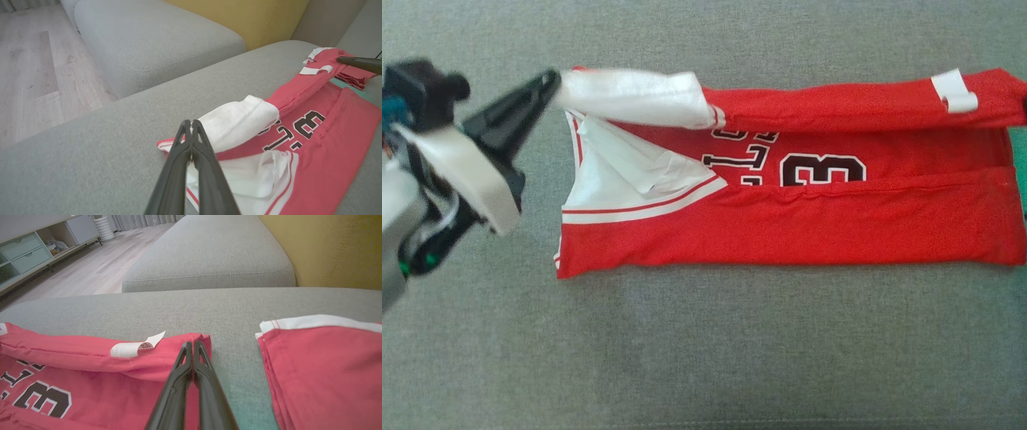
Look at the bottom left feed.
From the viewpoint of this photo, the yellow back cushion @ column 328, row 244 is 305 mm away.
Of the spot at column 251, row 362 and the spot at column 317, row 392, the one farther from the camera is the spot at column 251, row 362.
Taking depth into account, the yellow back cushion @ column 328, row 244 and the spot at column 180, row 320 are 373 mm apart.
Seen from the camera, of the white label @ column 134, row 347 and the spot at column 45, row 282 the further one is the spot at column 45, row 282.
Along the camera's viewing axis, the spot at column 105, row 369 is 135 mm out.
From the lens, the spot at column 180, row 320 is about 220 mm away.
